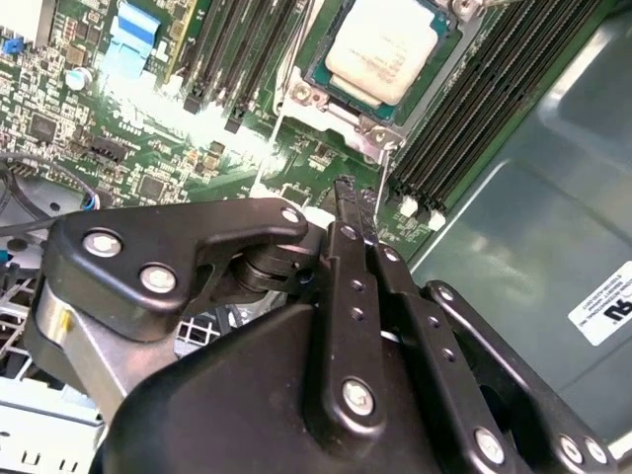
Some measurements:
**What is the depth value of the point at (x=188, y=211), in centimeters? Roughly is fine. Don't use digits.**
nine centimetres

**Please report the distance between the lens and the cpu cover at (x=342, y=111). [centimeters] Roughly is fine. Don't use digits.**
twenty centimetres

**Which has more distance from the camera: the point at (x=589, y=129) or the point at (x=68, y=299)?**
the point at (x=589, y=129)

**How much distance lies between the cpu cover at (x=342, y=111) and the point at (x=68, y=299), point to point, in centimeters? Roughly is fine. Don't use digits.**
sixteen centimetres

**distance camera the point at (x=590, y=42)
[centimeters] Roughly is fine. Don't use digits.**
nineteen centimetres

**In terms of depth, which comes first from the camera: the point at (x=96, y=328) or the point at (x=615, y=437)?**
the point at (x=96, y=328)

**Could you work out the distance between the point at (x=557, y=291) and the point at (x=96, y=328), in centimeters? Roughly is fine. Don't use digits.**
seventeen centimetres

